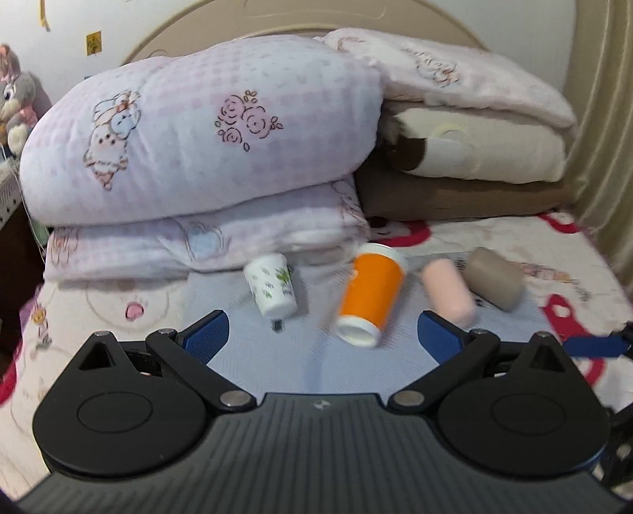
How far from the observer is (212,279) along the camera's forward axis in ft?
1.547

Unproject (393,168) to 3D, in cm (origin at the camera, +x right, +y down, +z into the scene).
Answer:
(14.7, -15.6, 56.6)

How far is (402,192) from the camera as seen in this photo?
1.866 ft

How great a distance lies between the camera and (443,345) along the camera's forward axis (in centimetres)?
11.2

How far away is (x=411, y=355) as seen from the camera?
38.3 centimetres

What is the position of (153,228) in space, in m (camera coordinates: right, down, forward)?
(-0.273, -0.029, 0.427)

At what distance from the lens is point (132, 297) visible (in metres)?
0.456

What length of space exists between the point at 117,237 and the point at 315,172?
341mm

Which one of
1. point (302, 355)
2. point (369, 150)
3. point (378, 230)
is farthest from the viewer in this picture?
point (378, 230)

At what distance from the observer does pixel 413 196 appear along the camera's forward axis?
57.2cm

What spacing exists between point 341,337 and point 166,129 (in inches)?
14.55

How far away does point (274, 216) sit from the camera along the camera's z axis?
0.445 m

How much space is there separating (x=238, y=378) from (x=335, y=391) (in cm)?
13.0

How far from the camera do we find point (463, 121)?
0.486 metres

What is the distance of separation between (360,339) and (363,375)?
0.168 feet

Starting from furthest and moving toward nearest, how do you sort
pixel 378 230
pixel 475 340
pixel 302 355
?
pixel 378 230 → pixel 302 355 → pixel 475 340

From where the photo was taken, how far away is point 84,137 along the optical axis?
30.4 cm

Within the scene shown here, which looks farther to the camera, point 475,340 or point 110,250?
point 110,250

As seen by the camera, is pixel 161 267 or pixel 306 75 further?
pixel 161 267

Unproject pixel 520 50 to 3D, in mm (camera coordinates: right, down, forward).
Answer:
(760, -743, 731)

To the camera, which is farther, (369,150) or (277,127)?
(369,150)

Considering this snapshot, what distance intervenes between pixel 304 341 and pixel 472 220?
0.483m

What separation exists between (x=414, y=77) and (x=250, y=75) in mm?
288
